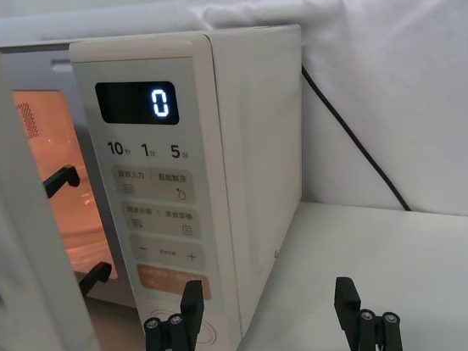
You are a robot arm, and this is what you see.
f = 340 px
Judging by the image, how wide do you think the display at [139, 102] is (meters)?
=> Approx. 0.024 m.
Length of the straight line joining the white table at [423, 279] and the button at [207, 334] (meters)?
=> Approx. 0.241 m.
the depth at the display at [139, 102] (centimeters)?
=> Approx. 18.9 cm.
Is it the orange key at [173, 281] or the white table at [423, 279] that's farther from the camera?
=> The white table.
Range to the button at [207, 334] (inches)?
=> Approx. 10.2 in.
